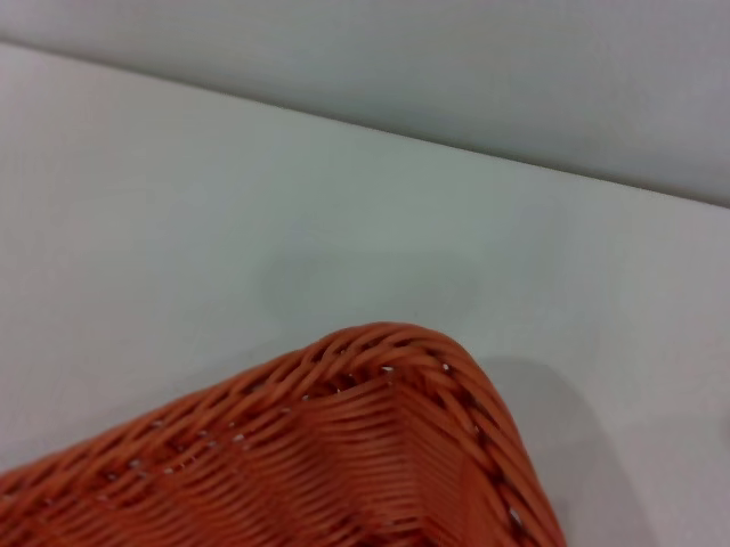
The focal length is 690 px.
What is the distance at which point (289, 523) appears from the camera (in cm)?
26.4

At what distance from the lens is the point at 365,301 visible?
330mm

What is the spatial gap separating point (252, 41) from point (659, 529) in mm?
306

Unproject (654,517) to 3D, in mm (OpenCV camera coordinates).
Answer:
(106, 92, 263)

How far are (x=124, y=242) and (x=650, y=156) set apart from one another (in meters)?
0.27

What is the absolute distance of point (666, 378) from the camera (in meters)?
0.29

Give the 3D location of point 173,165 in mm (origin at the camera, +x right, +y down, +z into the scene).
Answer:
(-116, -64, 406)

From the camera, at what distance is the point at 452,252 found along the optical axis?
13.33 inches

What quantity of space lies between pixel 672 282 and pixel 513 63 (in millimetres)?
121

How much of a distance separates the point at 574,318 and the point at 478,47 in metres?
0.13

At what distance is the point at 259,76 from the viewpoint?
40.4cm

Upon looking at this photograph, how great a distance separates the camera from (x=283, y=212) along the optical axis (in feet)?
1.21

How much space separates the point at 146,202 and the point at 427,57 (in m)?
0.18

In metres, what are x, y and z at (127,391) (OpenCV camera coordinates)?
(-0.115, 0.055, 0.327)

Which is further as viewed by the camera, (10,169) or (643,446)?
(10,169)

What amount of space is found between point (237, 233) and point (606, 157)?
191 millimetres

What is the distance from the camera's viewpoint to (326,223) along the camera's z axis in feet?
1.18

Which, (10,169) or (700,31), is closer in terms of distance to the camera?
(700,31)

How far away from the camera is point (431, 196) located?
0.36m

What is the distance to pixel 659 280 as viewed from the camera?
310 millimetres
